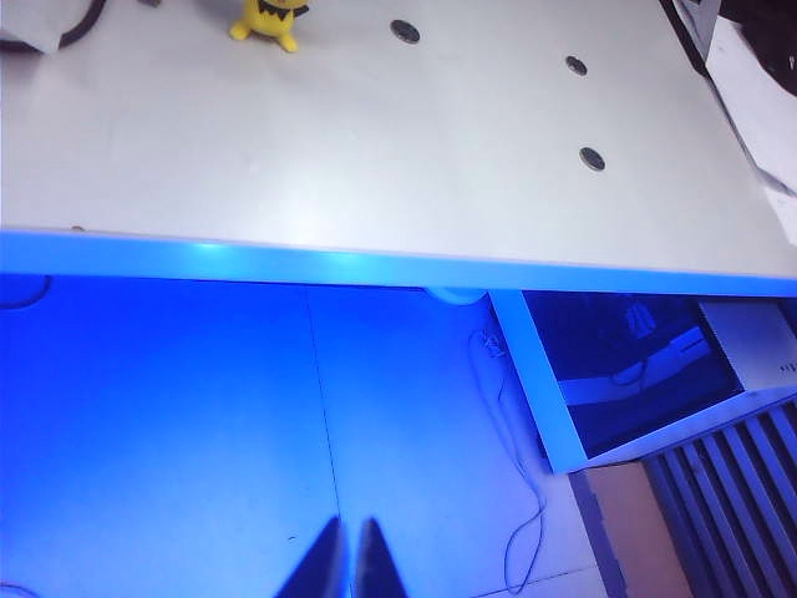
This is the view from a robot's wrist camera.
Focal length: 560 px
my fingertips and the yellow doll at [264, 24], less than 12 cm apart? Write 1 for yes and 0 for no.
0
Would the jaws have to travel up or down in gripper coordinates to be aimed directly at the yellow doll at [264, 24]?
up
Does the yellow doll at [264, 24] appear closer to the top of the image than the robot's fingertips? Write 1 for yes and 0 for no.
1
